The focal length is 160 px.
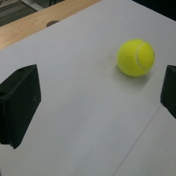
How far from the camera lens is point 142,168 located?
210 millimetres

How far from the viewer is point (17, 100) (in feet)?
0.25

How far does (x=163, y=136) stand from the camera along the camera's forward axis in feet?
0.79

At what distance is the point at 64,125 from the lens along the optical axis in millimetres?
235

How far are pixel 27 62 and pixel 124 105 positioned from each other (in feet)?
0.64

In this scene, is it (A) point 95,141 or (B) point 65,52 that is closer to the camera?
(A) point 95,141

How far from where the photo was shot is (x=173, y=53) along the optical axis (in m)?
0.36

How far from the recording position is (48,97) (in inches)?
10.27

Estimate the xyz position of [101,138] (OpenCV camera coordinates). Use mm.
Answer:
(20, 72, 229)

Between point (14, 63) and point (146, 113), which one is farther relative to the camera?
point (14, 63)

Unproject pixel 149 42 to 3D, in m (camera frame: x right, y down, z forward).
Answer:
(0.149, -0.110, 0.380)

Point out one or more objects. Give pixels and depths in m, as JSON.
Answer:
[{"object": "loose ball", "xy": [135, 57], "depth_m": 0.261}]

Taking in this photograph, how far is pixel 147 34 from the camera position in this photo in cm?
39.9

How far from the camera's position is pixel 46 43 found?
34.1 cm

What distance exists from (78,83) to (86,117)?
68 mm

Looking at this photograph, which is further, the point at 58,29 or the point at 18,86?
the point at 58,29

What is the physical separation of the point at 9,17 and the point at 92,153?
174.2 cm

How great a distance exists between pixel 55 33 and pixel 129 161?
0.30m
